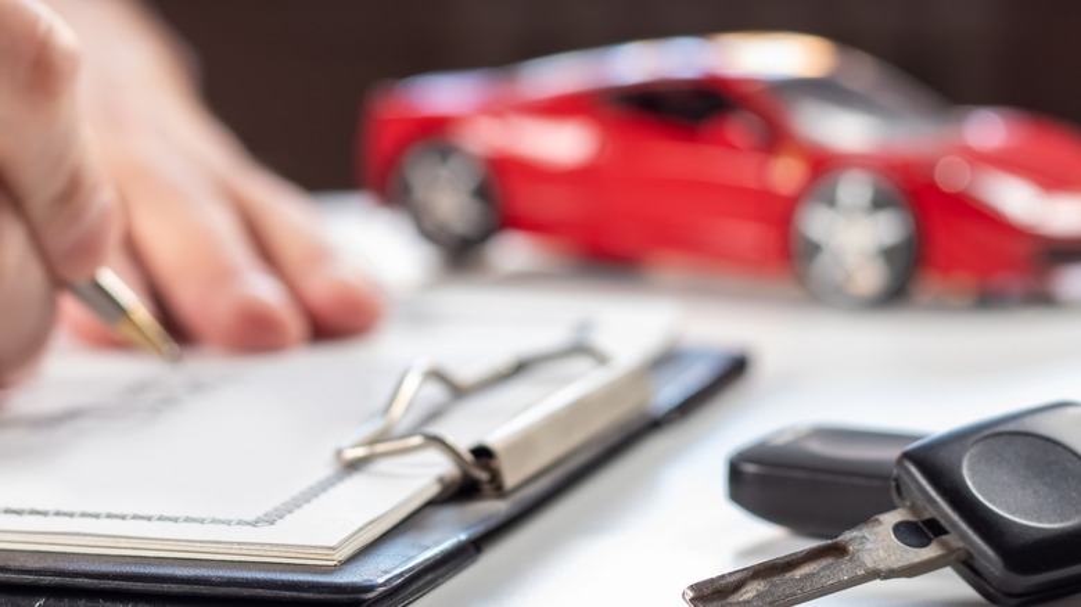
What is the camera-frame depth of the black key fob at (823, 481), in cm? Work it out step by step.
Edge pixels: (727, 475), (892, 487)
Actual size across the view ≈ 3.2 cm
Size in the image = √((892 − 727)² + (487 − 475)²) = 165 px
Focal length ≈ 2690 px
Depth = focal length × actual size ÷ size in the image = 2690 × 3.2 ÷ 165 = 52.2 cm
